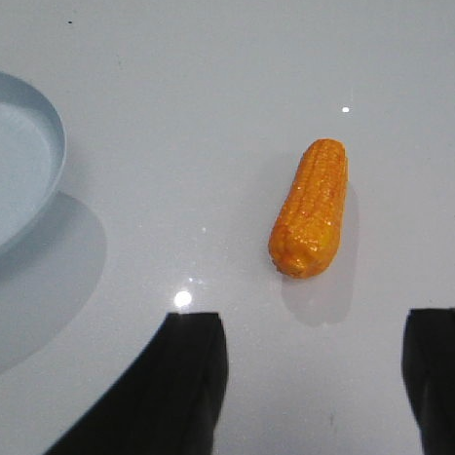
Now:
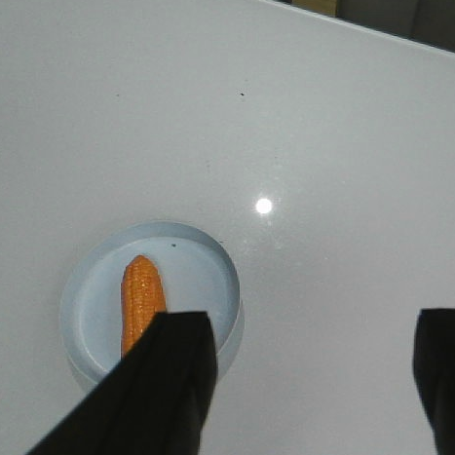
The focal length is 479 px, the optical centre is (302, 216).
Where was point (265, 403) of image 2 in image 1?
[143, 285]
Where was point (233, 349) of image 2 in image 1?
[88, 239]
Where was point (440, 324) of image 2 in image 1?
on the gripper
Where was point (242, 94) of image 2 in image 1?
[70, 22]
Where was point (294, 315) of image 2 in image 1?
[169, 188]
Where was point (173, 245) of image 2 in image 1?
out of view
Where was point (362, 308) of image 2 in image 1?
[255, 164]
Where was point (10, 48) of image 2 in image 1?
out of view
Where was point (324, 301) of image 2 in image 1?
[206, 168]
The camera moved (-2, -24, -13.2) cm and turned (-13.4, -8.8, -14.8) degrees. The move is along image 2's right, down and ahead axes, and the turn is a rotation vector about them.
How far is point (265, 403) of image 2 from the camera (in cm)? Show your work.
In image 1: (143, 285)
Lens distortion: small
Without the rotation = (143, 285) rotated by (13.4, 8.8, 14.8) degrees = (223, 141)
Disparity in y = 141 − 403 = -262 px
Pixels from centre = 141 − 216 = -75 px
Depth = (focal length × move down − pixels from centre × move ahead) / disparity = (479 × (-24) − (-75) × (-13.2)) / (-262) = (-11496 − 990) / (-262) = -12486 / (-262) = 47.7 cm
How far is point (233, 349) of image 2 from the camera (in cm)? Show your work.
In image 1: (88, 239)
Lens distortion: small
Without the rotation = (88, 239) rotated by (13.4, 8.8, 14.8) degrees = (181, 83)
Disparity in y = 83 − 349 = -266 px
Pixels from centre = 83 − 216 = -133 px
Depth = (focal length × move down − pixels from centre × move ahead) / disparity = (479 × (-24) − (-133) × (-13.2)) / (-266) = (-11496 − 1755.6) / (-266) = -13251.6 / (-266) = 49.8 cm
